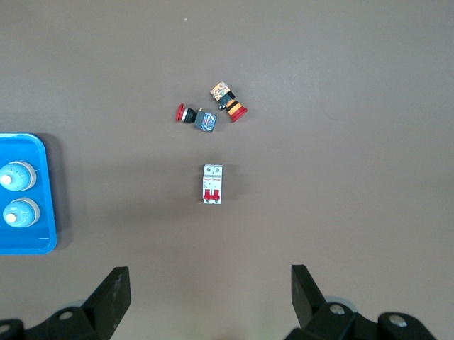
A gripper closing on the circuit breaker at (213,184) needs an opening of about 3.7 centimeters.
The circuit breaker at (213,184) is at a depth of 52.9 centimeters.
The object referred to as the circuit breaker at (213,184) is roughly 7.6 centimeters long.
